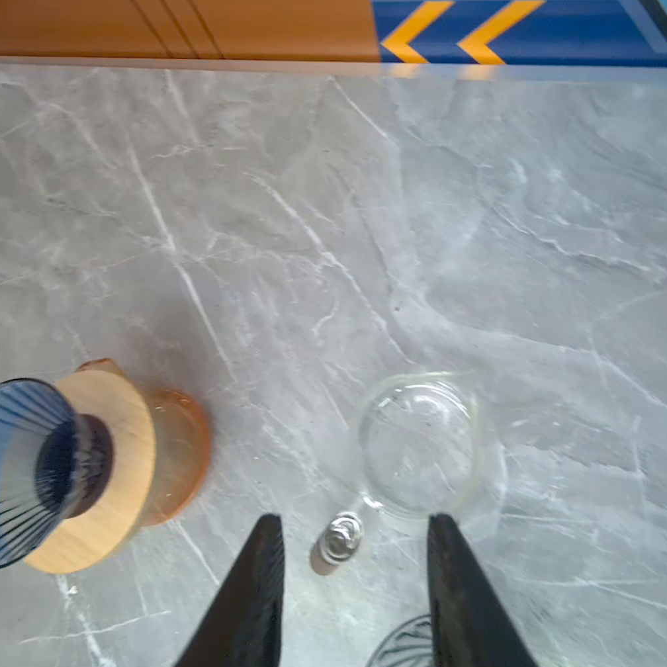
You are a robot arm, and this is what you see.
### If the gripper moved left, as seen from its wrist camera, would that carry it toward the pale round wooden collar at (127,422)?
yes

### Would the horizontal pixel coordinate of the centre be larger than that of the amber translucent cup at (183,448)?
yes

